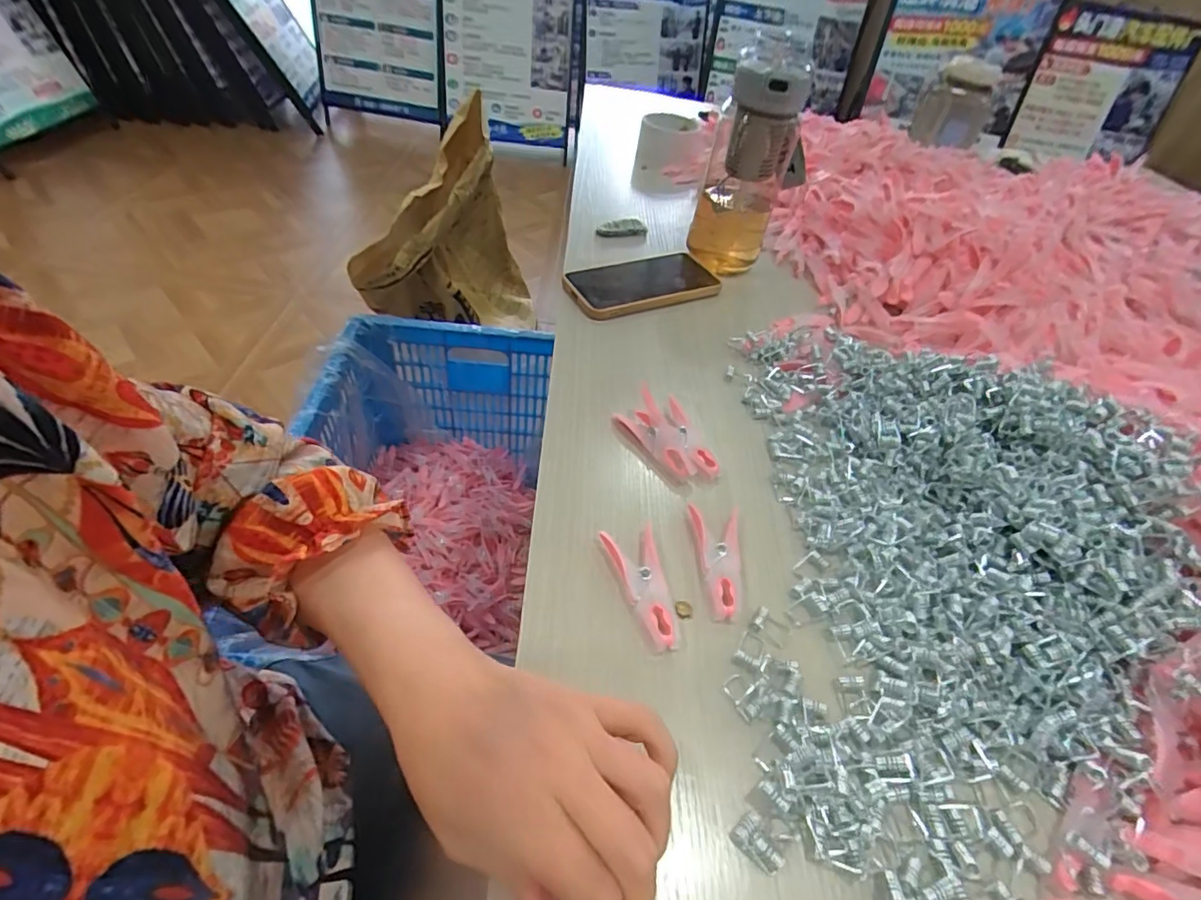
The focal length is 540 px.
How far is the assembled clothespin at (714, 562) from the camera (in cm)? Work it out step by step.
Edges: (688, 504), (729, 621)
Real size ≈ 7.8 cm
Size in the image = √((729 − 688)² + (621 − 504)²) = 124 px
Depth = focal length × real size / size in the image = 540 × 7.8 / 124 = 34.0 cm
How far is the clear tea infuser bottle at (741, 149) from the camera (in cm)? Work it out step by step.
Edges: (788, 56), (715, 277)
Real size ≈ 23.8 cm
Size in the image = √((788 − 715)² + (277 − 56)²) = 233 px
Depth = focal length × real size / size in the image = 540 × 23.8 / 233 = 55.2 cm
